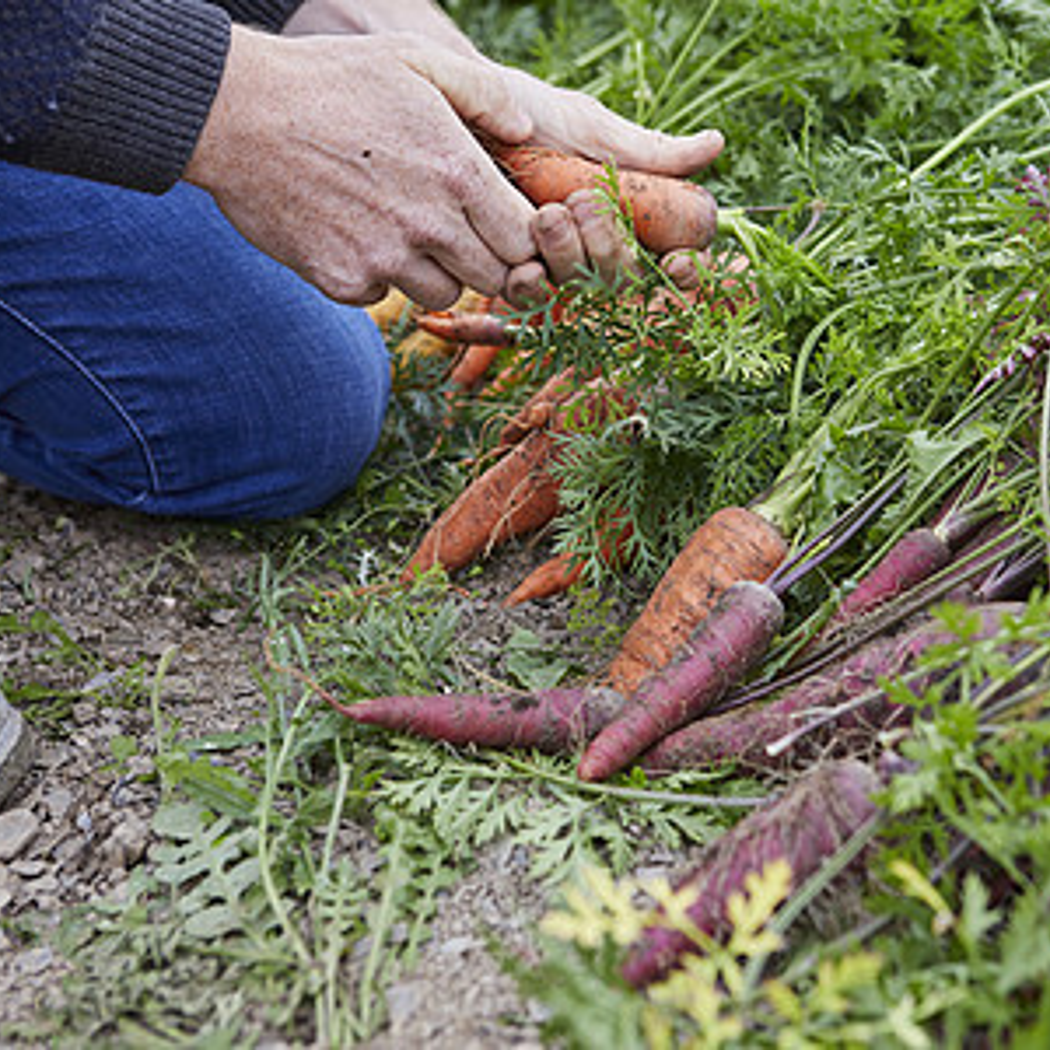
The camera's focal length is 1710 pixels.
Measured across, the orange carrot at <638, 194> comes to 3 cm.
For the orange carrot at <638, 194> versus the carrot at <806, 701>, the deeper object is the orange carrot.
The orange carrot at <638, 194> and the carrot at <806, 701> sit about 28 cm from each other.
